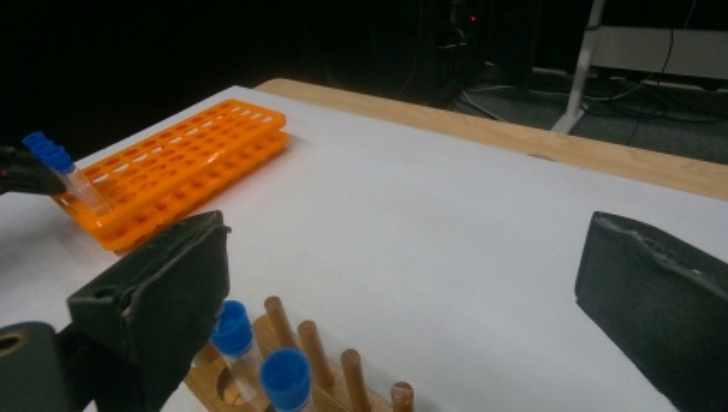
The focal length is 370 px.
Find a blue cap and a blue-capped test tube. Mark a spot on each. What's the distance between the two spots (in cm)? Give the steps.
Blue cap: at (284, 369), depth ≈ 12.4 cm
Blue-capped test tube: at (52, 153), depth ≈ 30.2 cm
Offset in the image plane ≈ 24.7 cm
Depth offset = 30.2 - 12.4 = 17.8 cm
Distance = sqrt(offset in the image plane^2 + depth offset^2) = sqrt(24.7^2 + 17.8^2) = 30.4 cm
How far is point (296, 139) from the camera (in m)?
0.509
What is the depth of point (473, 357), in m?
0.246
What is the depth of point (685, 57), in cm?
130.0
